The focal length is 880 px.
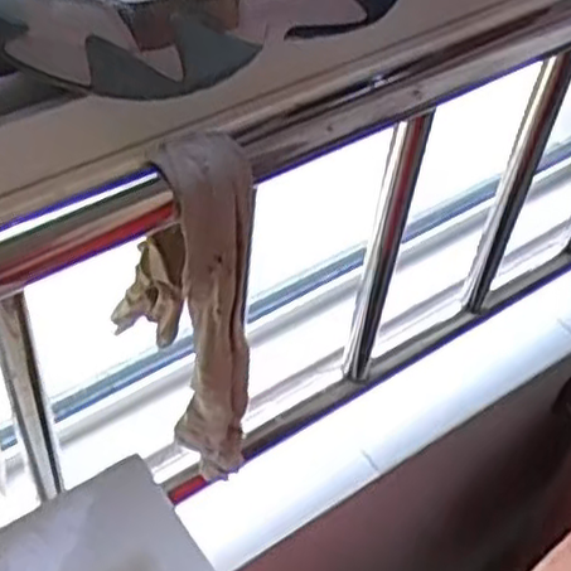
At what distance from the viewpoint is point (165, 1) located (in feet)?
1.332

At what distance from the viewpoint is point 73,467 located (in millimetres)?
729

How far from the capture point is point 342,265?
0.846m

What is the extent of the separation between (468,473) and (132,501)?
88.0 centimetres

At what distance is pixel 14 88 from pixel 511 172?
39.8 centimetres

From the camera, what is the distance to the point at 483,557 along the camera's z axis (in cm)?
128.2

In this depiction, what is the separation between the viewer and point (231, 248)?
17.69 inches

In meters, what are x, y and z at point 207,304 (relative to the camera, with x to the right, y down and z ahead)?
(-0.043, 0.010, 0.479)

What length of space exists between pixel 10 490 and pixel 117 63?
0.366 m

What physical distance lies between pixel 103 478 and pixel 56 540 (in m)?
0.036

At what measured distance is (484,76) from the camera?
1.719ft

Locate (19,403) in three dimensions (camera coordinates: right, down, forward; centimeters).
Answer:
(-14.3, 6.3, 47.0)

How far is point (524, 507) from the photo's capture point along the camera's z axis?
1259mm

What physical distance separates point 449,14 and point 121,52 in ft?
0.828

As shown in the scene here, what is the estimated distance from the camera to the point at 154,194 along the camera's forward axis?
420 millimetres

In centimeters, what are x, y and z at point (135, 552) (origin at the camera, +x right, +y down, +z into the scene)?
(-7.0, 12.4, 41.5)

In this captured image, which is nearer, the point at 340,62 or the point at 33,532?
the point at 33,532

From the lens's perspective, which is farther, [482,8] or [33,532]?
[482,8]

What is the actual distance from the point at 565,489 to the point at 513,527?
17.02 inches

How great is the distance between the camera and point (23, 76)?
0.405 m
